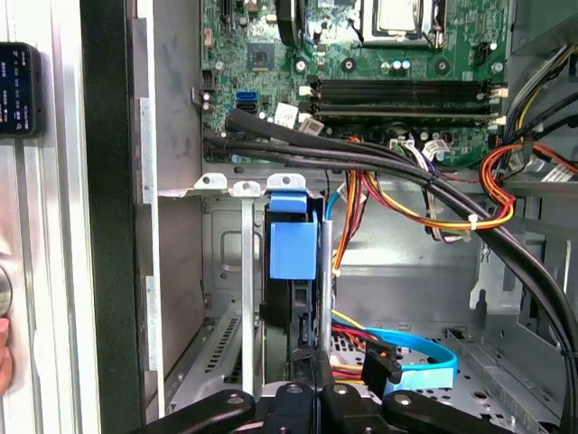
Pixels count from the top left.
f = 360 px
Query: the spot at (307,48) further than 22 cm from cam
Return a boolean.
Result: True
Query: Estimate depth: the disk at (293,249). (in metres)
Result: Around 0.162 m.
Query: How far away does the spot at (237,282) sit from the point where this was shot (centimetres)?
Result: That's 32.3 cm.
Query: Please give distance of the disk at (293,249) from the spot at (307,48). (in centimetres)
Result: Estimated: 19.6 cm.
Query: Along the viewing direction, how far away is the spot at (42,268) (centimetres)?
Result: Depth: 33.5 cm.
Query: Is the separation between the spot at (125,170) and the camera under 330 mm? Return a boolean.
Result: True
